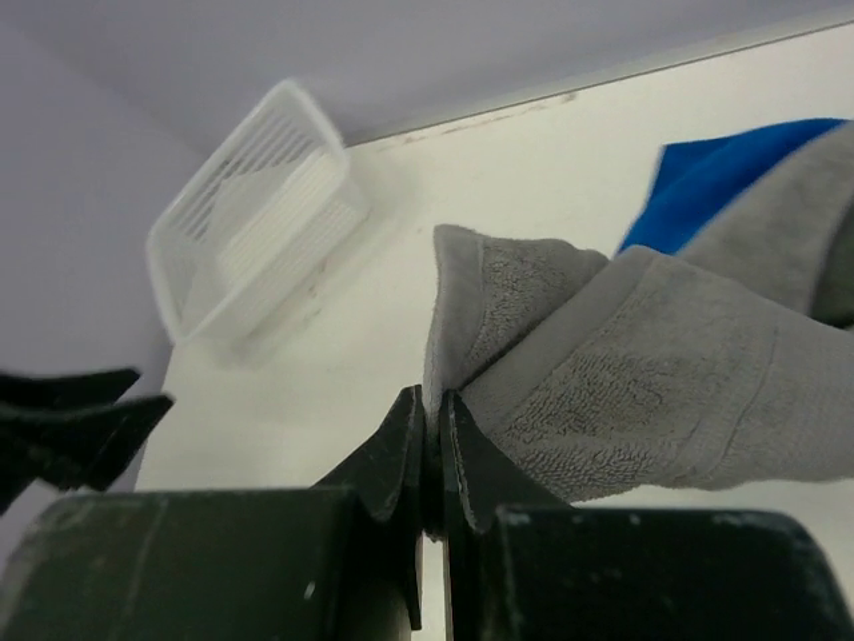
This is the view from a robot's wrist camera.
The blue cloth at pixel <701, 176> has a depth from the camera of 49 centimeters.
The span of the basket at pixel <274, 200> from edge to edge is 35 centimeters.
